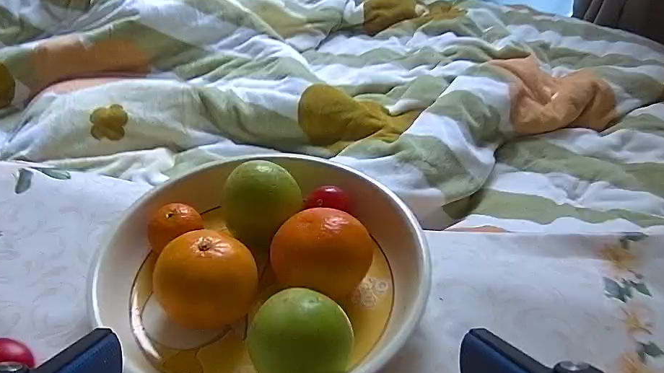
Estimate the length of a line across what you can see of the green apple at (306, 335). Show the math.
Actual size ~ 5.1 cm
Edge pixels: (250, 358), (348, 319)
Size in pixels = sqrt((348 - 250)**2 + (358 - 319)**2) = 105 px
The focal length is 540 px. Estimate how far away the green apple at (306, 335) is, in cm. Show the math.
Distance = focal length * actual size / size in pixels = 540 * 5.1 / 105 = 26.2 cm
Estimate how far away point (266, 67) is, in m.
0.854
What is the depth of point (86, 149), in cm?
76.3
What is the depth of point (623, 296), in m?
0.291
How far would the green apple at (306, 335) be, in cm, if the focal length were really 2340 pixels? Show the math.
Distance = focal length * actual size / size in pixels = 2340 * 5.1 / 105 = 113.7 cm
